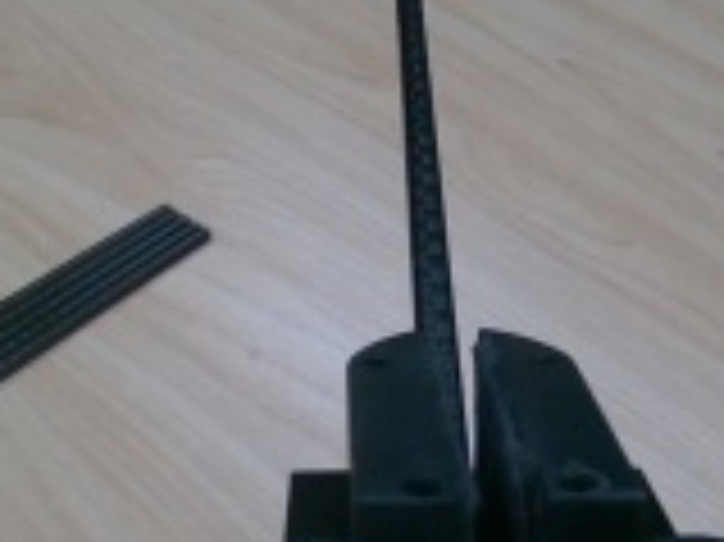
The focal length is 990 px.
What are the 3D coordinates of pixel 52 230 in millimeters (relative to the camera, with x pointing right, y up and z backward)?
(-108, 14, -347)

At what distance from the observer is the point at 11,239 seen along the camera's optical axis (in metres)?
0.344

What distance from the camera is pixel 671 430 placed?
0.939 ft

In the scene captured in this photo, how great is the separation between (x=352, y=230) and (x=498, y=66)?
0.107 meters

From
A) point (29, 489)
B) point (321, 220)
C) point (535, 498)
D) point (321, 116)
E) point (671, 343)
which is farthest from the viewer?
point (321, 116)

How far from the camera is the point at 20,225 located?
0.348m

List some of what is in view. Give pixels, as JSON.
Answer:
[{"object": "thin black rod", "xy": [416, 88]}]

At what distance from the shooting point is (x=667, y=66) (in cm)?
40.0

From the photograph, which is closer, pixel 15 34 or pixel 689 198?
pixel 689 198

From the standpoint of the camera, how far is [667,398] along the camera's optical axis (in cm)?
29.4

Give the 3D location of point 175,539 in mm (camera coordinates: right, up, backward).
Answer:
(-51, -74, -266)

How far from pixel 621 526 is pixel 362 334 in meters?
0.238

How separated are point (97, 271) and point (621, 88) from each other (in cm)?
21.1

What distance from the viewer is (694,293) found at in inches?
12.62

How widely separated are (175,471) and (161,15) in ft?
0.738

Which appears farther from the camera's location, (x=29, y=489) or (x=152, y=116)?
(x=152, y=116)

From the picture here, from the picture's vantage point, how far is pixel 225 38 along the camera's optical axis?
41.9cm

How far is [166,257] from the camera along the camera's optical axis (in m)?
0.334
